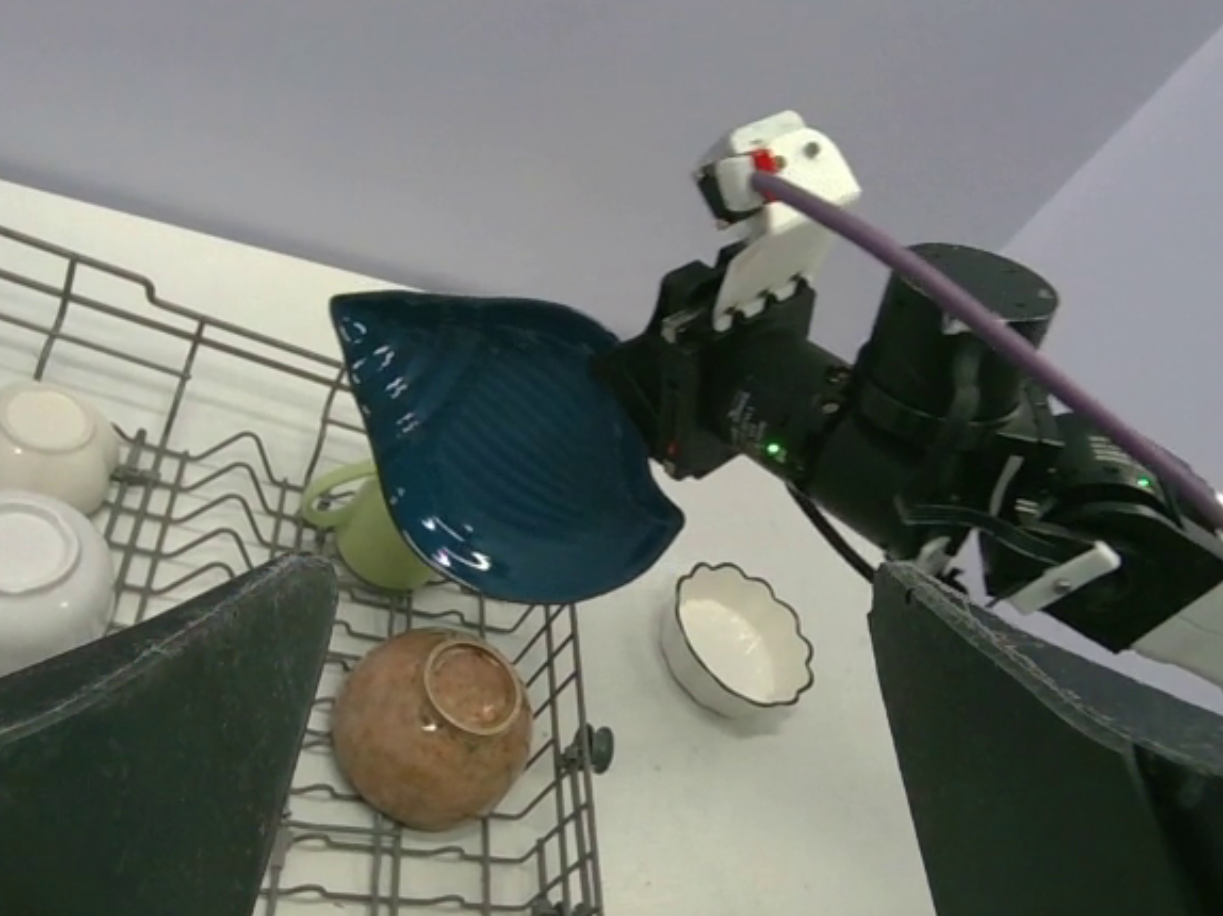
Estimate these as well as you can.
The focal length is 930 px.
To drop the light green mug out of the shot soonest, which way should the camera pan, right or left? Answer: right
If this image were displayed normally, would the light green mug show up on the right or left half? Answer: left
